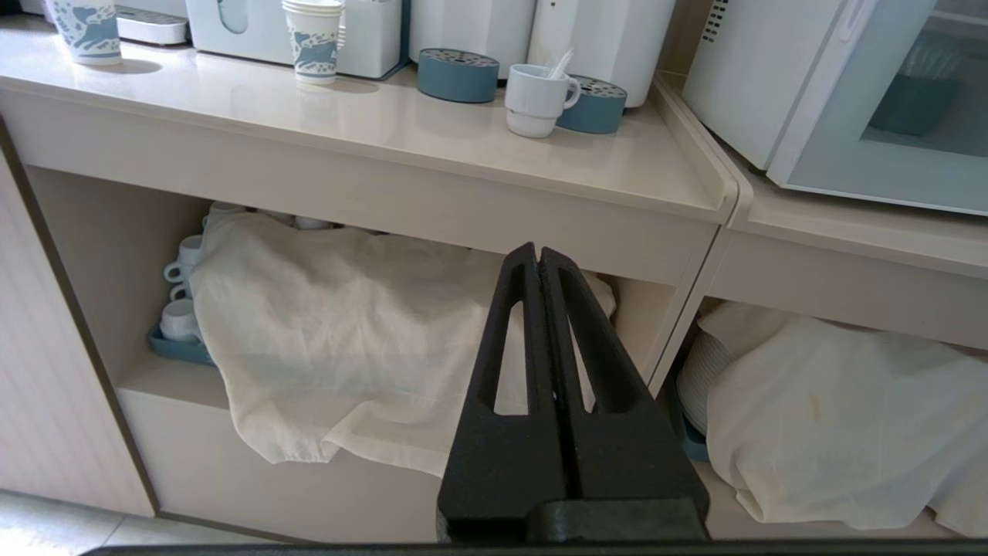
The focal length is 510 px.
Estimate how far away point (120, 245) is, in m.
0.780
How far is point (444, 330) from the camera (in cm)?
79.6
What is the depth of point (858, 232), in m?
0.547
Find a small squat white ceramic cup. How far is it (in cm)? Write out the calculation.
Location: (180, 325)
Opposite edges: (172, 301), (183, 342)
Size in pixels = √((183 − 172)² + (342 − 301)²) = 42 px
True size ≈ 7.5 cm
Distance from the camera = focal length × true size ÷ size in pixels = 510 × 7.5 ÷ 42 = 91.1 cm
